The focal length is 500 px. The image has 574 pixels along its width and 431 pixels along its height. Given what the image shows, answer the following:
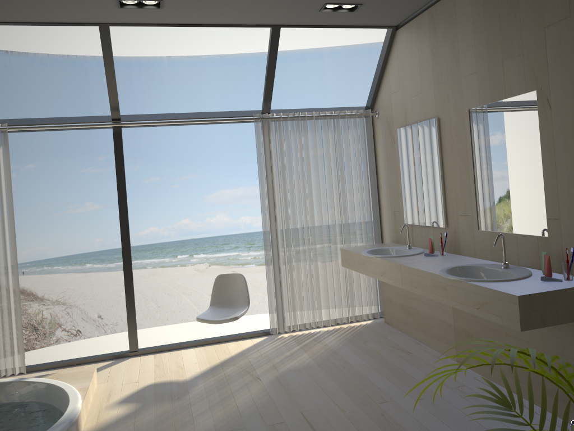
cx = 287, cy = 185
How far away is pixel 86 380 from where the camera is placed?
3.55 metres

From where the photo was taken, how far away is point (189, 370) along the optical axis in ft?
13.0

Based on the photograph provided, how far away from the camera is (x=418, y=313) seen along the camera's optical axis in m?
4.19

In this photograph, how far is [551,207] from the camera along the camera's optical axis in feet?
9.42

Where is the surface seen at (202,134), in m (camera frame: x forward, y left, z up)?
(14.77, 2.51, 1.51)

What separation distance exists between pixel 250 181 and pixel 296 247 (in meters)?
10.3

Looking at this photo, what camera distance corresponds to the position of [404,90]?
4402 millimetres

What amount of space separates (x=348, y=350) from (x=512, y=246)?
164cm

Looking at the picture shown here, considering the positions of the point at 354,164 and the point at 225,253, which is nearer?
the point at 354,164

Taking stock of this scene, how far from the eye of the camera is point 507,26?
3.11m

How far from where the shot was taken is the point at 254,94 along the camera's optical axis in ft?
49.1

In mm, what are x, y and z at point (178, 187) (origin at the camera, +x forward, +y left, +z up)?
(14616, 3195, -43)

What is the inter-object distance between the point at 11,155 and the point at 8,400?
10.9 meters

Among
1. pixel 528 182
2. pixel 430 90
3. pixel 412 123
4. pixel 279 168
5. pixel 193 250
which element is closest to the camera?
pixel 528 182

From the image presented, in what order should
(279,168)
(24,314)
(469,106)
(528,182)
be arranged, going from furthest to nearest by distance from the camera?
(24,314)
(279,168)
(469,106)
(528,182)

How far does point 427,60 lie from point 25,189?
12128mm

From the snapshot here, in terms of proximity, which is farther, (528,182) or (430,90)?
(430,90)

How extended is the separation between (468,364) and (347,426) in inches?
70.3

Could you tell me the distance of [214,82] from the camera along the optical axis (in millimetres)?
14847

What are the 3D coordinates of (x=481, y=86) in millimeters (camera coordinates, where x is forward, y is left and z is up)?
(3394, -1329, 676)

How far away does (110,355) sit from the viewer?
172 inches

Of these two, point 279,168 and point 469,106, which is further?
point 279,168

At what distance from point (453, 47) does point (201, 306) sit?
1251cm
